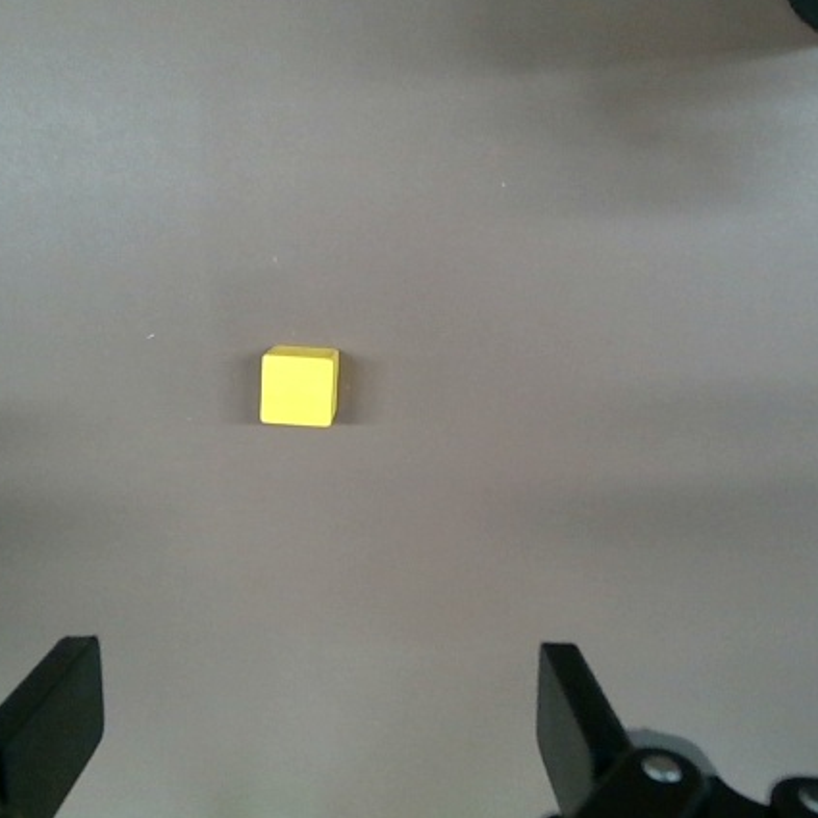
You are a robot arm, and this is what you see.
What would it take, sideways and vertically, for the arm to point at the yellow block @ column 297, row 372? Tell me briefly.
0.040 m left and 0.030 m up should do it.

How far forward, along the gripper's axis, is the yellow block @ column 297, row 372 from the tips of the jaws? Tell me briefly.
0.360 m in the pointing direction.

